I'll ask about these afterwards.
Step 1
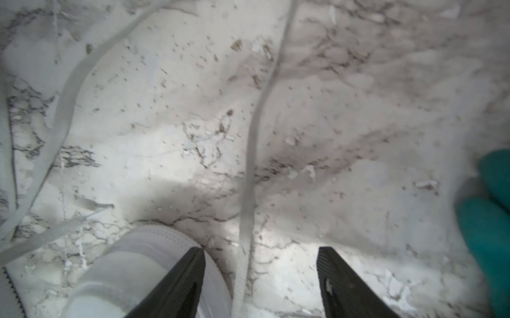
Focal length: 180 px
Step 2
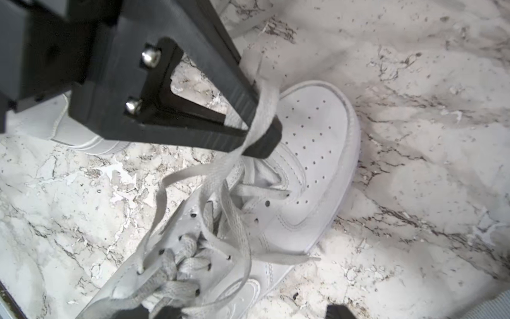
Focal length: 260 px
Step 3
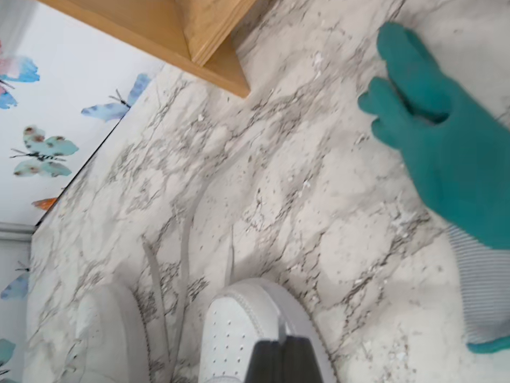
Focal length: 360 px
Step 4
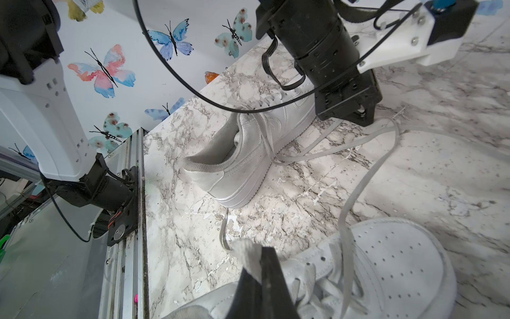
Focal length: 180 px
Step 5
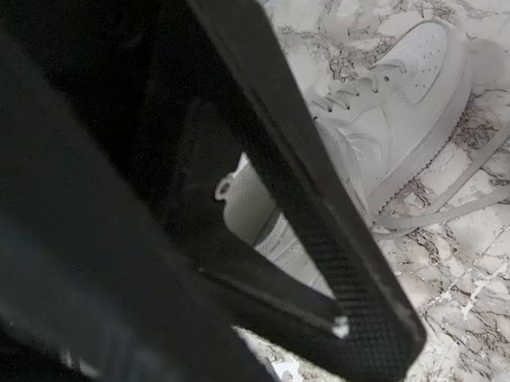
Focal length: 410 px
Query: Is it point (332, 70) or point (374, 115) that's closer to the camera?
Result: Closer: point (374, 115)
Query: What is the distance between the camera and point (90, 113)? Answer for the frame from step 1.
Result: Looks like 127 mm.
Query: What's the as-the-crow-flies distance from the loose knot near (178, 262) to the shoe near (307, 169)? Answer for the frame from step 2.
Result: Looks like 97 mm.
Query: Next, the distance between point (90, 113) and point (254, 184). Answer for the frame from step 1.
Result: Straight line: 126 mm.
